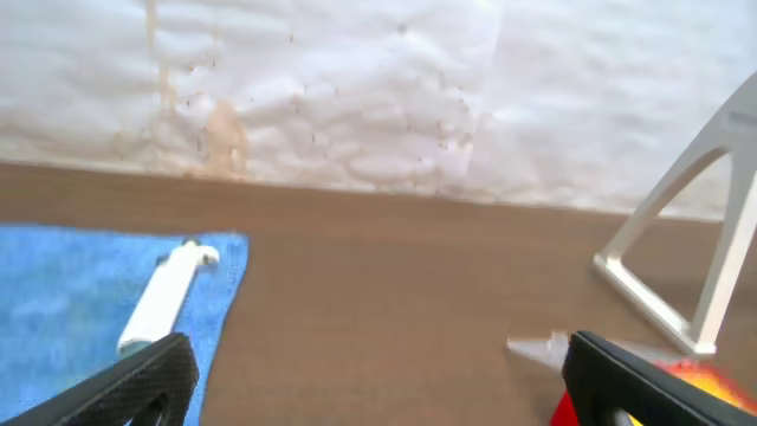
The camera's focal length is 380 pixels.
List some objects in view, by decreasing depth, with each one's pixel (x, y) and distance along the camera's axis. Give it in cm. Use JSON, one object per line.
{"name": "white plastic stand", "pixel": [732, 129], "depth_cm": 36.1}
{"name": "blue cloth", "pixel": [68, 296], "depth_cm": 33.3}
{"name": "white plastic stand", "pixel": [155, 315], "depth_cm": 30.4}

